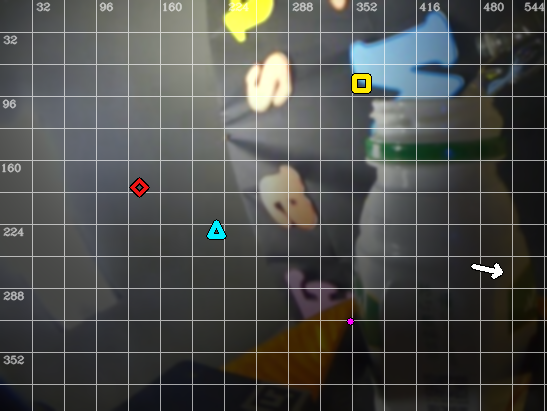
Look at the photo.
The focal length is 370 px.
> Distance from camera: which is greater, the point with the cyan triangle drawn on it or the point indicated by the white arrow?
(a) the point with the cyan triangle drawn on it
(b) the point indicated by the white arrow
(a) the point with the cyan triangle drawn on it
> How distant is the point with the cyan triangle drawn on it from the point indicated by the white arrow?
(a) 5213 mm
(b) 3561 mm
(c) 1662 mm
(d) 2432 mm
(c) 1662 mm
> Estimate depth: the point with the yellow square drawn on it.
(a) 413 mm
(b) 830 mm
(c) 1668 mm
(b) 830 mm
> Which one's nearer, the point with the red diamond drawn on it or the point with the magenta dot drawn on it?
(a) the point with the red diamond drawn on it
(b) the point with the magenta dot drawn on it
(b) the point with the magenta dot drawn on it
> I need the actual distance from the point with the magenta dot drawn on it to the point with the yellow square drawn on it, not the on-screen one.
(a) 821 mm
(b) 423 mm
(a) 821 mm
